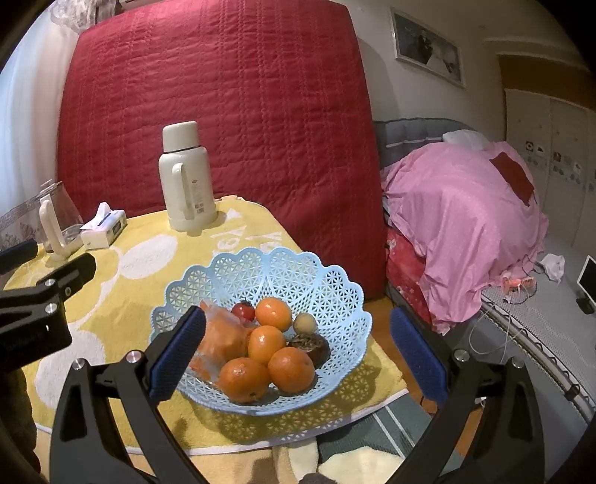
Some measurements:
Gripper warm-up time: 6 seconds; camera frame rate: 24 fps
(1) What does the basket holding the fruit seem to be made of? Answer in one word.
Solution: Plastic
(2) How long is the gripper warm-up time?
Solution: The gripper warm-up time is 6 seconds.
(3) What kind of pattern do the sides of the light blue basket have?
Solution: A lacy openwork pattern
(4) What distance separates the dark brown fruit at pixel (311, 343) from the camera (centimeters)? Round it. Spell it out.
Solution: twenty centimetres
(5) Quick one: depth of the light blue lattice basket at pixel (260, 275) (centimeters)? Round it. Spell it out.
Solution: thirty centimetres
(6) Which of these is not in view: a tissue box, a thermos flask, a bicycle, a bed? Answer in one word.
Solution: Bicycle
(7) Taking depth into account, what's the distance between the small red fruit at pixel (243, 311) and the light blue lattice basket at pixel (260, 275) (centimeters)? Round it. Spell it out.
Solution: seven centimetres
